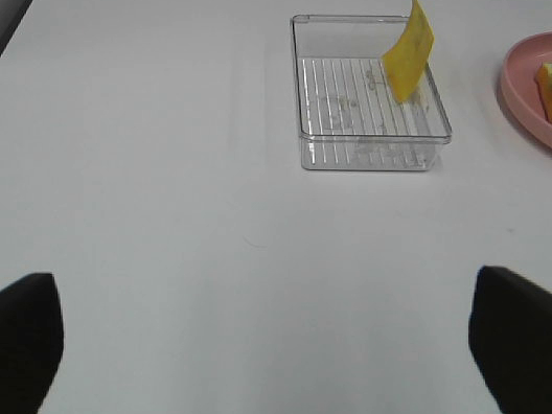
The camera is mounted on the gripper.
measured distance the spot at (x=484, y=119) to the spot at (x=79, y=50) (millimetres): 445
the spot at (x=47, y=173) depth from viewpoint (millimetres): 458
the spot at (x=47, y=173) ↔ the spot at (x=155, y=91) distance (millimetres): 141
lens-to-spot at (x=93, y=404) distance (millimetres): 344
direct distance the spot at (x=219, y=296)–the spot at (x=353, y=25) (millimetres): 338
